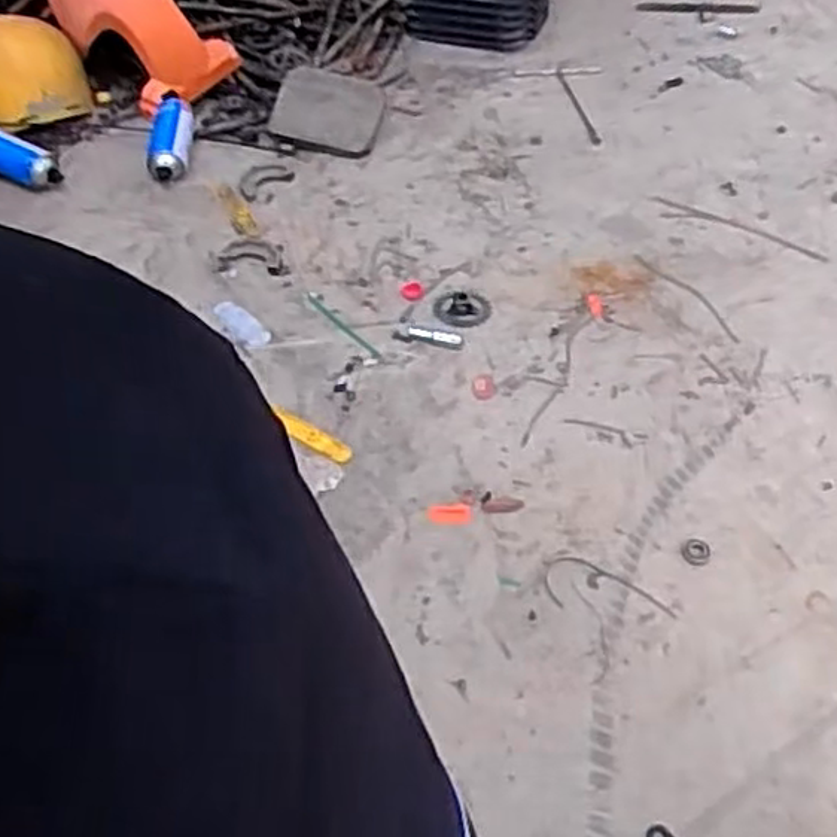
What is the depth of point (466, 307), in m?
1.429
